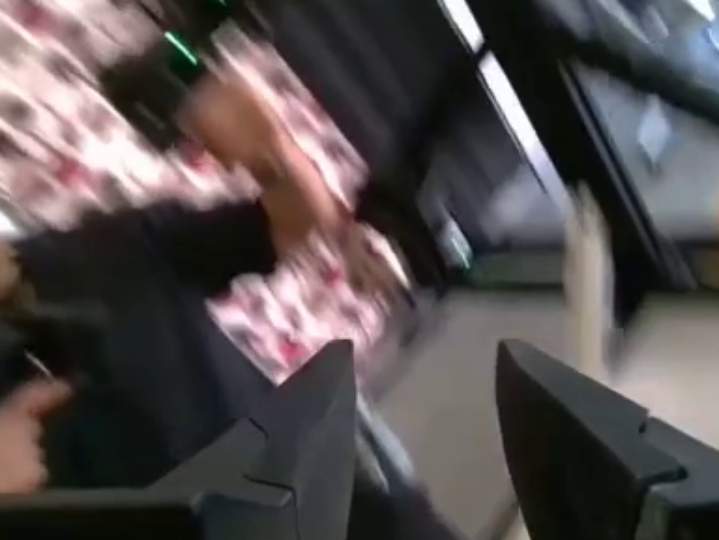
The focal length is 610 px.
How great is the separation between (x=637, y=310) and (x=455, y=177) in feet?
6.946

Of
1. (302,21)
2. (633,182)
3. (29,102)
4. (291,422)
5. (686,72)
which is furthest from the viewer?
(302,21)

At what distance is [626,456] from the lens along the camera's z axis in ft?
0.210

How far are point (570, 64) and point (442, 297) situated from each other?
33.4 centimetres

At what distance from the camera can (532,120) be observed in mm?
399

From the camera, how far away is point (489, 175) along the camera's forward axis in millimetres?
2582

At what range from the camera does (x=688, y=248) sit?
0.439m

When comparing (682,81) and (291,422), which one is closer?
(291,422)

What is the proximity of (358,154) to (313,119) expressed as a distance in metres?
0.218

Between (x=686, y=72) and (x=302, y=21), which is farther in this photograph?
(x=302, y=21)

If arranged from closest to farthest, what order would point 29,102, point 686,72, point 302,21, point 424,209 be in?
point 686,72, point 424,209, point 29,102, point 302,21

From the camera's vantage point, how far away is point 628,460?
0.207 ft

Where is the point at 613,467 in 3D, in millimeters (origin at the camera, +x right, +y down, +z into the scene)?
(27, 21, 63)

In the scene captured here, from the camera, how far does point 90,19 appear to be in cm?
191.8

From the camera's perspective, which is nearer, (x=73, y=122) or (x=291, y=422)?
(x=291, y=422)

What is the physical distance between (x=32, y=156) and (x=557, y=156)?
193.9 centimetres

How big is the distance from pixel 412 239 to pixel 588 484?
562 mm

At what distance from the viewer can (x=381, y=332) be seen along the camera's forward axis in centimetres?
234.8

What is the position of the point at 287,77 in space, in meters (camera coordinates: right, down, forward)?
(-0.256, -0.689, 2.171)

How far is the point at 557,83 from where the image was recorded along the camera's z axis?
0.368 m

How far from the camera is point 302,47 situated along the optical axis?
217.1 centimetres

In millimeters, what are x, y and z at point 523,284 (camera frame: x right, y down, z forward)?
(152, 13, 557)

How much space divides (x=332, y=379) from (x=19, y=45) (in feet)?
7.123
